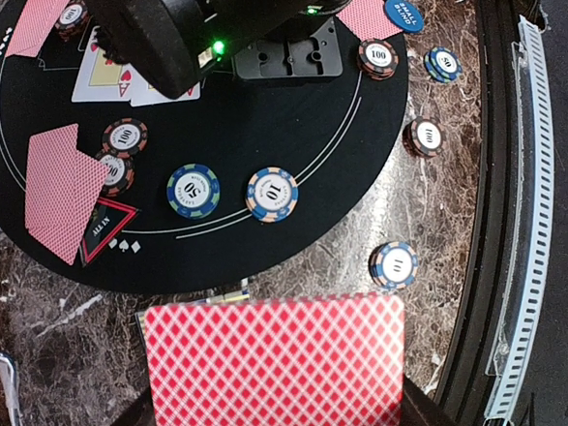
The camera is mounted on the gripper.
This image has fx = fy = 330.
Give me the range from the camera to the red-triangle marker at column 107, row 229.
~24.4 cm
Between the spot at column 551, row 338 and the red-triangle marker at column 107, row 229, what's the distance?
~48.7 cm
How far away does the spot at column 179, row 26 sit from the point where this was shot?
~6.7 cm
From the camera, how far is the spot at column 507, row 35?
~33.0 cm
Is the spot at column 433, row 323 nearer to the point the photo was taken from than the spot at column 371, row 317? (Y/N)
N
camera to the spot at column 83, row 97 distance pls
~25.6 cm
